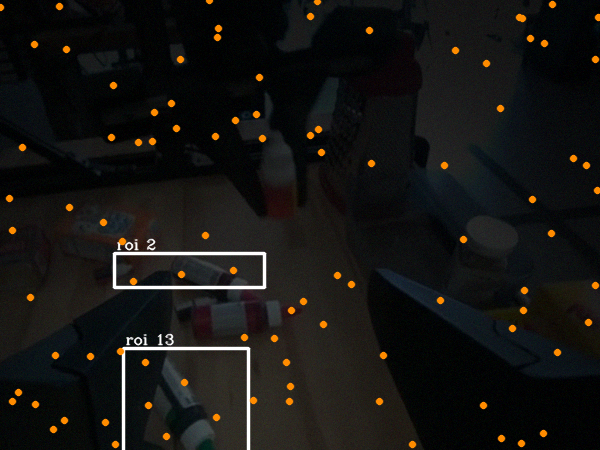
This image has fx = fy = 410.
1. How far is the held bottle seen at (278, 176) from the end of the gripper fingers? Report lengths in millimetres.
109 mm.
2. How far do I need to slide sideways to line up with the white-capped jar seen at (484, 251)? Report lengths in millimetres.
Right: 216 mm.
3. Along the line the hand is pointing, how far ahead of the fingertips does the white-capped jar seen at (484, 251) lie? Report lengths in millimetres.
247 mm.
